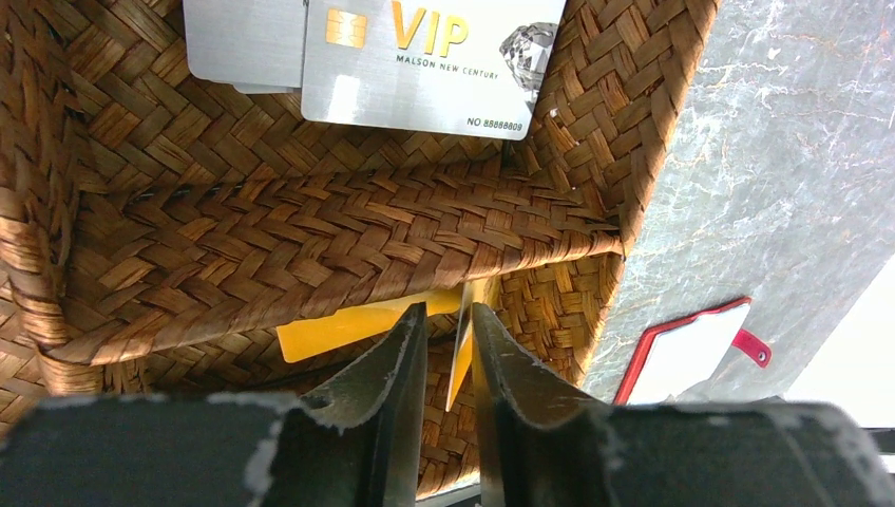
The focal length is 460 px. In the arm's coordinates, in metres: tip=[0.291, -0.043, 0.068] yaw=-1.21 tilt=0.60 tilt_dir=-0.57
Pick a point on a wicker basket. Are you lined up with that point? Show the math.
Wicker basket: at (212, 219)
Spot straight below the gripper: (381, 235)
Offset right in the image ≈ -0.060 m
Offset up in the image ≈ 0.033 m
Image right, in the arm's axes = (cos(yaw), sin(yaw)) = (cos(-1.21), sin(-1.21)) = (0.353, -0.936)
Image up, in the arm's axes = (-sin(yaw), cos(yaw)) = (0.936, 0.353)
Move = offset right · image right + offset up · image up = -0.060 · (0.353, -0.936) + 0.033 · (0.936, 0.353) = (0.010, 0.068) m
Goal = tip + move = (0.291, -0.043) + (0.010, 0.068) = (0.301, 0.025) m
Length of the move = √(0.010² + 0.068²) = 0.069 m
Lined up (within 0.02 m)? 0.069 ≥ 0.02, so no
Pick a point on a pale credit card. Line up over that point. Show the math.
Pale credit card: at (430, 66)
Spot straight below the gripper: (381, 235)
Offset right in the image ≈ 0.011 m
Offset up in the image ≈ 0.069 m
Image right, in the arm's axes = (cos(yaw), sin(yaw)) = (cos(-1.21), sin(-1.21)) = (0.353, -0.936)
Image up, in the arm's axes = (-sin(yaw), cos(yaw)) = (0.936, 0.353)
Move = offset right · image right + offset up · image up = 0.011 · (0.353, -0.936) + 0.069 · (0.936, 0.353) = (0.068, 0.014) m
Goal = tip + move = (0.291, -0.043) + (0.068, 0.014) = (0.359, -0.029) m
Length of the move = √(0.068² + 0.014²) = 0.069 m
Lined up before the move (within 0.02 m)? 0.069 ≥ 0.02, so no
